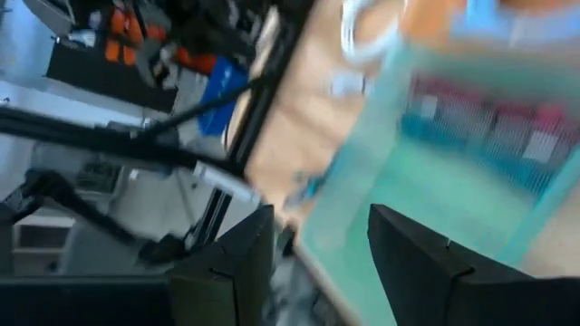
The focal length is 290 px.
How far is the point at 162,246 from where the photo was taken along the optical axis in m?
0.687

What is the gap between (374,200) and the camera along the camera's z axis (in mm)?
376

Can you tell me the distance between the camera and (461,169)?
1.011 ft

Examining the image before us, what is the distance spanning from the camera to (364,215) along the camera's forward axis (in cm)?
38.6

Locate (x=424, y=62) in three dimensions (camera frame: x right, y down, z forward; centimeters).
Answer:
(14.4, -11.0, 31.6)

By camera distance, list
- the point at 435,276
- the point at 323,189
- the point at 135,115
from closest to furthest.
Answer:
1. the point at 435,276
2. the point at 323,189
3. the point at 135,115

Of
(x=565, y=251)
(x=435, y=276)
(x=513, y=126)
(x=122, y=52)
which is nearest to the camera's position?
(x=435, y=276)

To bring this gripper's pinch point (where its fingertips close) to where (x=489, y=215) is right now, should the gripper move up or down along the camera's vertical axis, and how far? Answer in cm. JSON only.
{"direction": "down", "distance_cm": 3.0}

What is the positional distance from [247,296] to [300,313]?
1.351ft

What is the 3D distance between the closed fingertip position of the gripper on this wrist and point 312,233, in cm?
28.1

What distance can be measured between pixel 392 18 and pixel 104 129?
50.4 centimetres

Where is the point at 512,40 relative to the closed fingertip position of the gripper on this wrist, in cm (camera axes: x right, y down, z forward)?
(17.3, -12.3, 13.4)

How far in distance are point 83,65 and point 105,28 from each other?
6.408 ft

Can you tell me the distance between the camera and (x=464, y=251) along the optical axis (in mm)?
69

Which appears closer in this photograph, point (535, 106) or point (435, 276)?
point (435, 276)

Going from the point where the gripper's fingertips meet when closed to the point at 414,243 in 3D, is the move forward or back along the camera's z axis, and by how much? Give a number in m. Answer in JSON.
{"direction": "back", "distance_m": 0.036}

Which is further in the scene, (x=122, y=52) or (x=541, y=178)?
(x=122, y=52)

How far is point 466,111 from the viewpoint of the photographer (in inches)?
11.76

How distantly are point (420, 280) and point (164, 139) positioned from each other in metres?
0.588

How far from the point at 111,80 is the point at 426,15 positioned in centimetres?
451.7

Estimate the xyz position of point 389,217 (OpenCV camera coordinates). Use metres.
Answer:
(0.030, 0.016, 0.091)

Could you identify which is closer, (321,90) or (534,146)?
(534,146)

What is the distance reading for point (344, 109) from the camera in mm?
453

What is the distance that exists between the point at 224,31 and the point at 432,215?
12.89 inches

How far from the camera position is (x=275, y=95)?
2.062ft

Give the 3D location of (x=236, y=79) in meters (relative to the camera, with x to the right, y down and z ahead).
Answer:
(-0.405, -0.641, 2.194)

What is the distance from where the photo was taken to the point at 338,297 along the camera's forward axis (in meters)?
0.394
